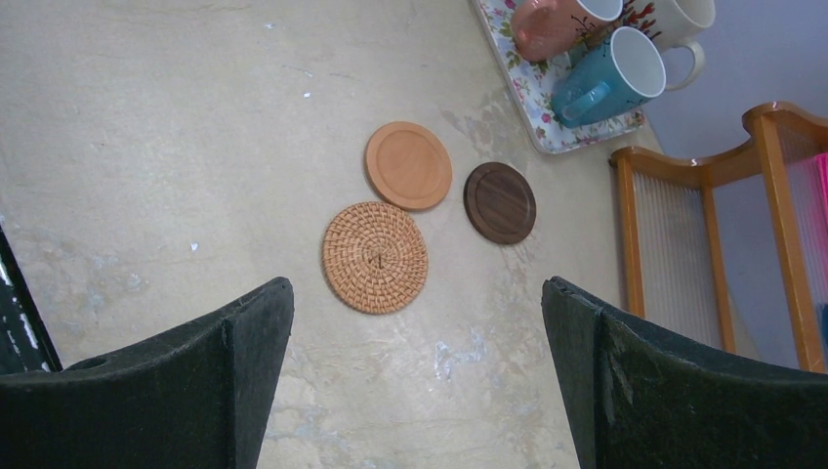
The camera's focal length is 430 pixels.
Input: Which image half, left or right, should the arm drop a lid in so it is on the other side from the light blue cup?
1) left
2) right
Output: 1) left
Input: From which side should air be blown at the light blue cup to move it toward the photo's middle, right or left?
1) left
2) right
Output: 2) right
